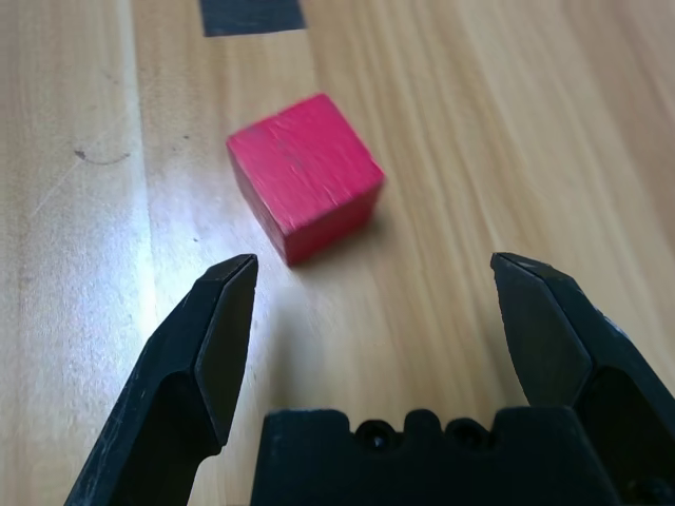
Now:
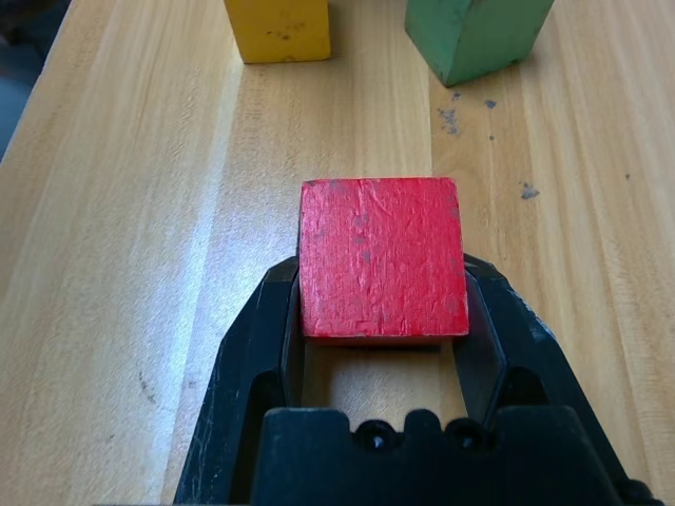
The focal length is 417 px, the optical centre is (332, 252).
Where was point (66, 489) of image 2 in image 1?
[74, 132]
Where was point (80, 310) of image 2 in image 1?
[43, 39]
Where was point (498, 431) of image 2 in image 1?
on the gripper
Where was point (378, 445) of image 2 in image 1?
on the gripper
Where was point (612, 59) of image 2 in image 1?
out of view
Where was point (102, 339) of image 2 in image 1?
[68, 53]
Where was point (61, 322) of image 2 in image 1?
[30, 47]
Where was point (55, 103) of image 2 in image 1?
out of view
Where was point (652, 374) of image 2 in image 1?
[429, 21]
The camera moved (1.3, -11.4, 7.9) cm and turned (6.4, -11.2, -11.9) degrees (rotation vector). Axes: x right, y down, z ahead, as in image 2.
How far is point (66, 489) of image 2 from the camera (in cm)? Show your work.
Match in image 1: (74, 132)
Lens distortion: small
Corrected for the turn = (74, 132) rotated by (-6.4, 11.2, 11.9) degrees = (202, 152)
Shift in y = 152 − 489 = -337 px
Pixels from centre = 152 − 252 = -100 px
Depth = (focal length × move down − pixels from centre × move ahead) ÷ shift = (417 × (-11.4) − (-100) × 7.9) ÷ (-337) = (-4753.8 − (-790)) ÷ (-337) = -3963.8 ÷ (-337) = 11.8 cm
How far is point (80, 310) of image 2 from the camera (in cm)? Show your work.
Match in image 1: (43, 39)
Lens distortion: small
Corrected for the turn = (43, 39) rotated by (-6.4, 11.2, 11.9) degrees = (198, 72)
Shift in y = 72 − 310 = -238 px
Pixels from centre = 72 − 252 = -180 px
Depth = (focal length × move down − pixels from centre × move ahead) ÷ shift = (417 × (-11.4) − (-180) × 7.9) ÷ (-238) = (-4753.8 − (-1422)) ÷ (-238) = -3331.8 ÷ (-238) = 14.0 cm
